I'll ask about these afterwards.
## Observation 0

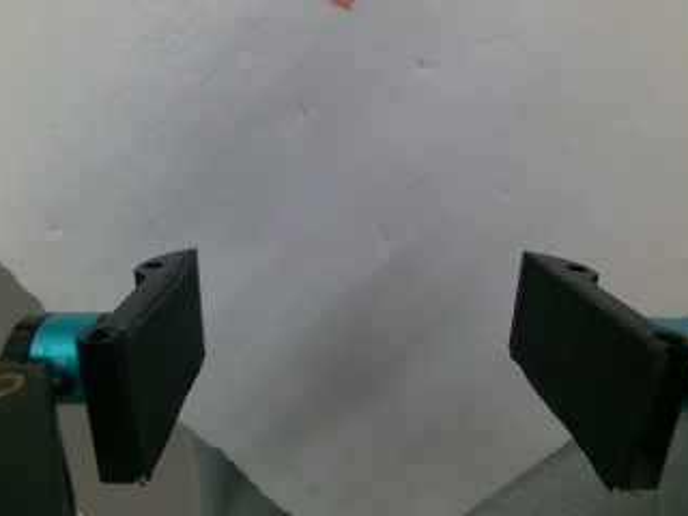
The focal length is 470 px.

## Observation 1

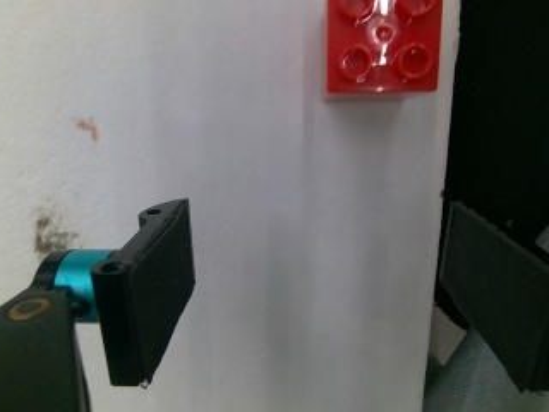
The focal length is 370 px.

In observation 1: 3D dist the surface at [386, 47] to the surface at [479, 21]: 0.158 m.
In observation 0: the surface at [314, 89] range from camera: 0.140 m.
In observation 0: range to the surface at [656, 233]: 0.140 m.
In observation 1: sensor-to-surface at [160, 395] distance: 0.185 m.
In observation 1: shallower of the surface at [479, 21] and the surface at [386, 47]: The surface at [386, 47].
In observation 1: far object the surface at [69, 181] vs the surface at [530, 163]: The surface at [530, 163].
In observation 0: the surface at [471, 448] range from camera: 0.154 m.
